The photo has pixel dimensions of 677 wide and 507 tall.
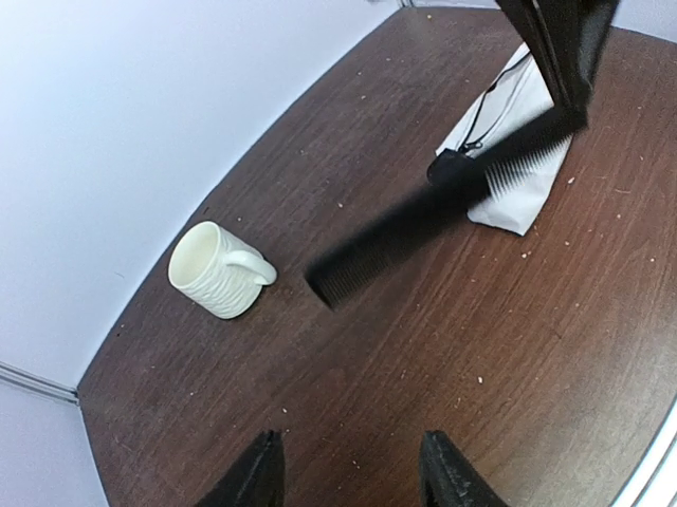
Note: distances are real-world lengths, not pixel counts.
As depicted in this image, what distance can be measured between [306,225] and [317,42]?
449mm

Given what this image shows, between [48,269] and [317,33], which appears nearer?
[48,269]

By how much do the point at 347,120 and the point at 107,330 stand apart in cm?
61.6

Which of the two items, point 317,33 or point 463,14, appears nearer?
point 463,14

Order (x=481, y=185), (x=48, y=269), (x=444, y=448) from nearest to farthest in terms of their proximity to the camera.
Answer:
(x=444, y=448) < (x=481, y=185) < (x=48, y=269)

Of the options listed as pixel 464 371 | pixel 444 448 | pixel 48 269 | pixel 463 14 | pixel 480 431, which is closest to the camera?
pixel 444 448

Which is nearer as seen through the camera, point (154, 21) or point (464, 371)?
point (464, 371)

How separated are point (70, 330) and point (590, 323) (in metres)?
0.815

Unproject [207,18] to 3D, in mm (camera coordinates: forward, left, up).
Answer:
(486, 243, 427)

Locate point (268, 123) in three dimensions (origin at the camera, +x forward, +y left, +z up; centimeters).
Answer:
(65.8, 15.7, 28.0)

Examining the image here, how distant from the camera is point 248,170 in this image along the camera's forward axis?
0.586 metres

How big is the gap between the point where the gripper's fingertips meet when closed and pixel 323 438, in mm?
245

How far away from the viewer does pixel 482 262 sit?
0.323 metres

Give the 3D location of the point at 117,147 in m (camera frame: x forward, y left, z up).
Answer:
(0.494, 0.387, 0.197)

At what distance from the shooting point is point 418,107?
1.540ft

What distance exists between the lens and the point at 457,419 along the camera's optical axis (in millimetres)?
267

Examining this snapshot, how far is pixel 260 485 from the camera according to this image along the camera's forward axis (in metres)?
0.074

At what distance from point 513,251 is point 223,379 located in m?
0.351

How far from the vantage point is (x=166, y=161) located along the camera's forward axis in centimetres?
56.4

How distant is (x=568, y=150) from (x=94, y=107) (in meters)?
0.674

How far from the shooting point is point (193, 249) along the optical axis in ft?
1.372

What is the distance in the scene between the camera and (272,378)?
367 mm

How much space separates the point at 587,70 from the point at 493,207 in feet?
0.581

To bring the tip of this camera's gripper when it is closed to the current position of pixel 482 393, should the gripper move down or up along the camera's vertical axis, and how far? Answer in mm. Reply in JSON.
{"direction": "down", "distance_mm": 54}

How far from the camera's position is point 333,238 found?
42.2 centimetres

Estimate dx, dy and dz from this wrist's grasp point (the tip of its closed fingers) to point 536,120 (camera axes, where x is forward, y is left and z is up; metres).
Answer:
(0.050, -0.088, 0.121)

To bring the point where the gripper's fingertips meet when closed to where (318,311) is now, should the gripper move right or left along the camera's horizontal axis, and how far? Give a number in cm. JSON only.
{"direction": "left", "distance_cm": 3.2}
